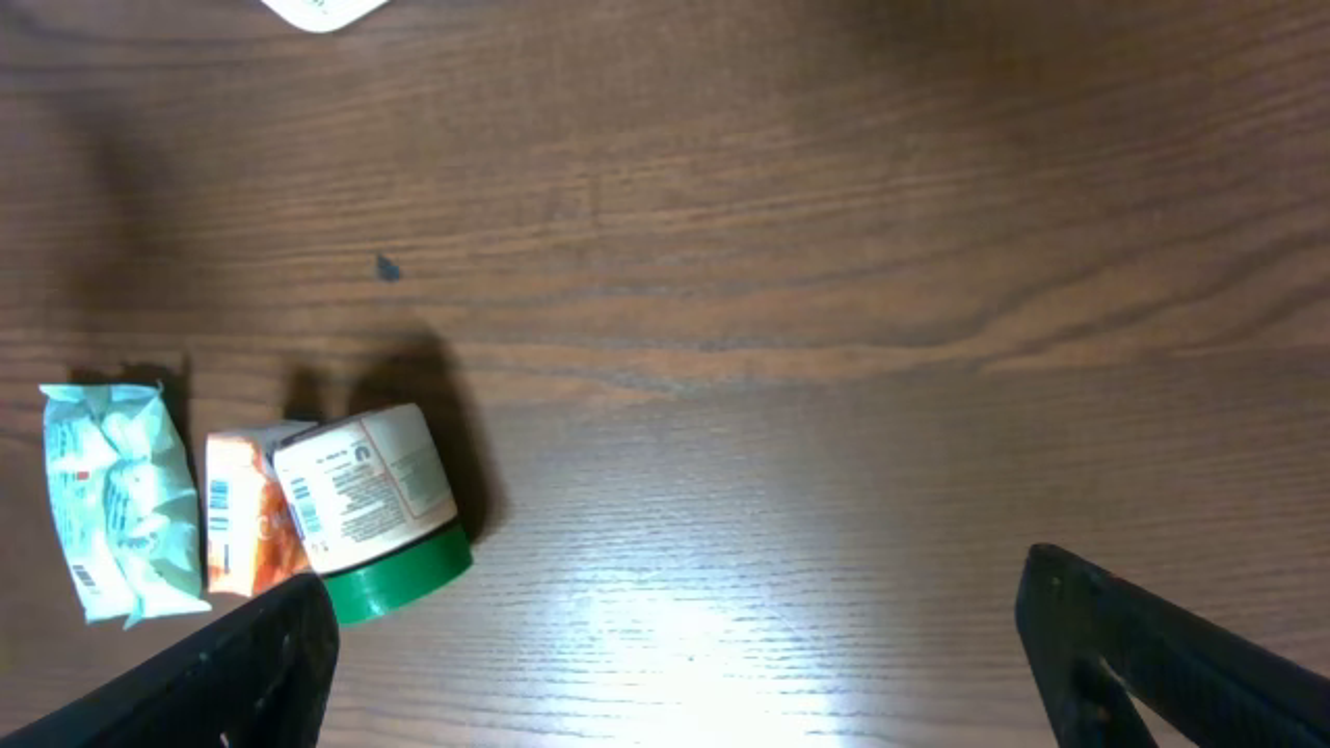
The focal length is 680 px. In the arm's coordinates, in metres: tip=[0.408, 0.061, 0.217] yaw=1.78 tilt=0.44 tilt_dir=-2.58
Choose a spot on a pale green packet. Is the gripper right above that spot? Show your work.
Pale green packet: at (117, 468)
Where the gripper would land: (739, 439)
Error right in the image ≈ -0.318 m
Error up in the image ≈ -0.021 m
Image right, in the arm's axes = (cos(yaw), sin(yaw)) = (cos(1.78), sin(1.78)) = (-0.208, 0.978)
Image up, in the arm's axes = (-sin(yaw), cos(yaw)) = (-0.978, -0.208)
Move = error right × image right + error up × image up = -0.318 × (-0.208, 0.978) + (-0.021) × (-0.978, -0.208) = (0.087, -0.307) m
Target = tip + move = (0.408, 0.061) + (0.087, -0.307) = (0.495, -0.246) m
Length of the move = √(0.087² + (-0.307)²) = 0.319 m
Lined up (within 0.02 m)? 0.319 ≥ 0.02, so no
